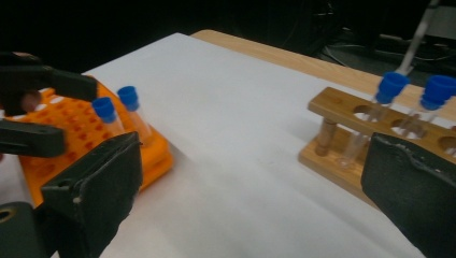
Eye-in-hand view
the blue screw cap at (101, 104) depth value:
19 centimetres
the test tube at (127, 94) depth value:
20 centimetres
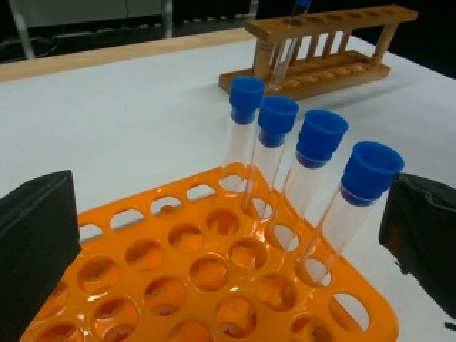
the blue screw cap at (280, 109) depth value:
13 centimetres
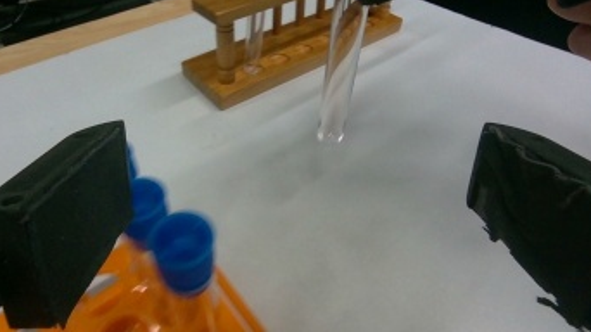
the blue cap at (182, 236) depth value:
9 centimetres
